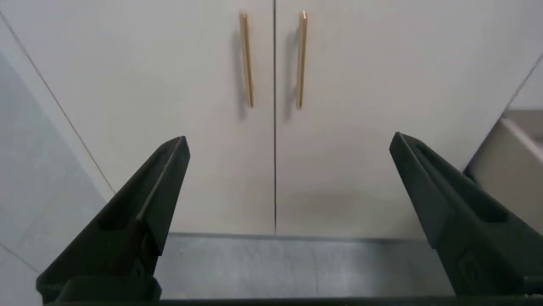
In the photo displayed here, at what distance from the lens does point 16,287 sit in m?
0.458

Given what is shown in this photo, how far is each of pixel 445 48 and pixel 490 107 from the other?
0.160m

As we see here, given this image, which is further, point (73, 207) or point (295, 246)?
point (295, 246)

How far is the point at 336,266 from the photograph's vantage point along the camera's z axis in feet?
2.673

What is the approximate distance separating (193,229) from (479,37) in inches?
27.60

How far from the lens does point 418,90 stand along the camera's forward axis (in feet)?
1.448

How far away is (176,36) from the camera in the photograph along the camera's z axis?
0.382 m

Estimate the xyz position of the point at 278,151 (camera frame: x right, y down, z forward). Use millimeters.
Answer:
(15, -8, 532)

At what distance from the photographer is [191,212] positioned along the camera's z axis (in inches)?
26.62

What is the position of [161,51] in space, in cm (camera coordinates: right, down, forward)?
(-15.6, -14.9, 39.7)

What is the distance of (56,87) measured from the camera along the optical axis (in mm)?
445

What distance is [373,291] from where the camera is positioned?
30.17 inches

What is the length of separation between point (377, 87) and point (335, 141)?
0.401 feet

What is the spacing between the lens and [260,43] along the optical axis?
0.388 meters

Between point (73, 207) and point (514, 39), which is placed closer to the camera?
point (514, 39)

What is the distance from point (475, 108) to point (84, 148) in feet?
2.346

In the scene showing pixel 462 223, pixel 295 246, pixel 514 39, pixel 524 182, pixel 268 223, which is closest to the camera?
pixel 462 223

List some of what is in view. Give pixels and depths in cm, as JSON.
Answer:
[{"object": "cabinet doors", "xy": [339, 127], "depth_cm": 49.3}]
